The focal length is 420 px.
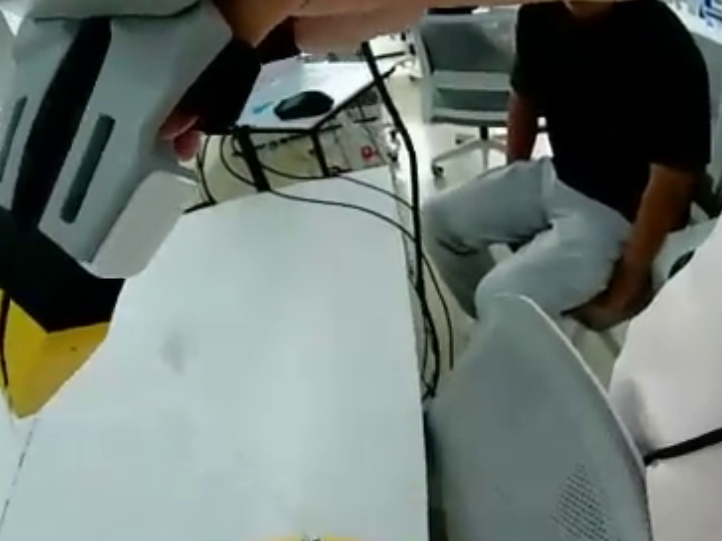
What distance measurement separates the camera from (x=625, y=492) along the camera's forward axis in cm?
17.4

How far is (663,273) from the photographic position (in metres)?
0.606

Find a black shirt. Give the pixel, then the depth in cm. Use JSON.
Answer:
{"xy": [593, 84], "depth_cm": 63.9}

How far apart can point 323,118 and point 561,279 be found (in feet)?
1.681

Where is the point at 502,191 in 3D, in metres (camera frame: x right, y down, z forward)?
(0.315, -0.182, 0.894)

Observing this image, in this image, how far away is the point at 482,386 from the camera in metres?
0.311

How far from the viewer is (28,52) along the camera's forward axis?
83 mm

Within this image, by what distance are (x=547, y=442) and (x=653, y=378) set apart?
82 mm

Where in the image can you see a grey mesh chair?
(534,502)

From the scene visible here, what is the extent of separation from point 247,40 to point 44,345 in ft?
0.307

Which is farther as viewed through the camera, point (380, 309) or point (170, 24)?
point (380, 309)

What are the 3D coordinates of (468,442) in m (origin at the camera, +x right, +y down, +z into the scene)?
(0.091, 0.135, 0.314)

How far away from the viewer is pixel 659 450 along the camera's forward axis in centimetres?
17.1

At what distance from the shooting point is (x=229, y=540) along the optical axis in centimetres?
31.9

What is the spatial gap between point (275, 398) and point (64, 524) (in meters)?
0.317

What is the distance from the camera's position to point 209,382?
1.544ft

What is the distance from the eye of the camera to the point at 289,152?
2382mm

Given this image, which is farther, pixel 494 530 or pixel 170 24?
pixel 494 530

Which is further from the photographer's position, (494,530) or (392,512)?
(392,512)
